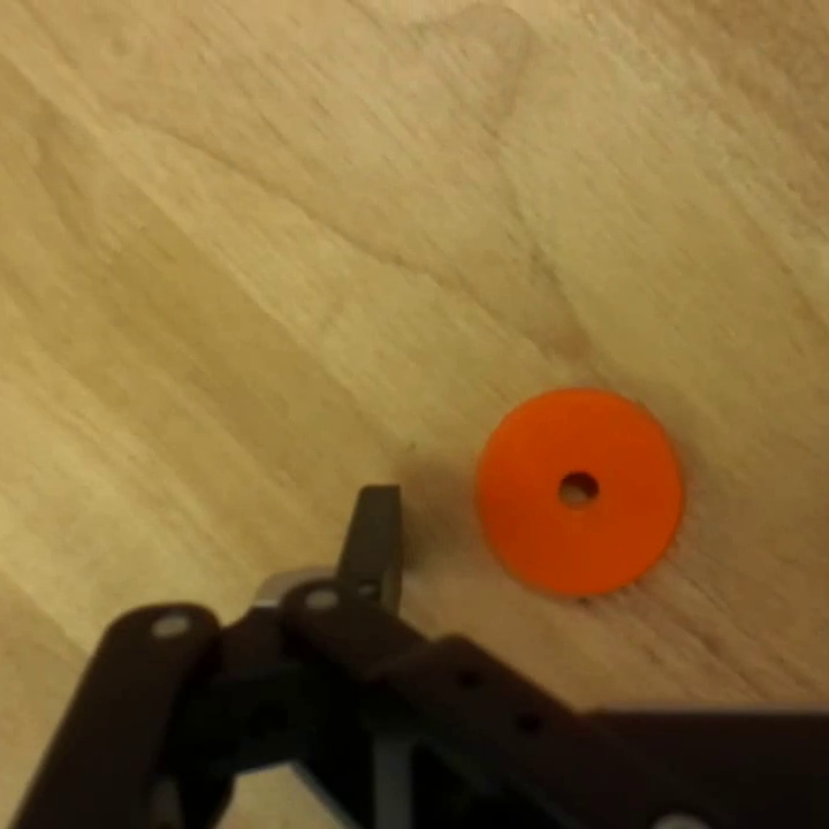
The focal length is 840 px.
Question: Jaw opening for the orange disc seen at [577, 464]? (Unit: cm) Roughly is fine. Format: JSON
Answer: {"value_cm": 4}

Question: What depth would a depth sensor at the camera report for the wooden board seen at [177, 251]? (Unit: cm) Roughly is fine. Format: JSON
Answer: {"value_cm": 16}

Question: Report the depth value at the orange disc seen at [577, 464]. (Unit: cm) Roughly is fine. Format: JSON
Answer: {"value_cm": 15}

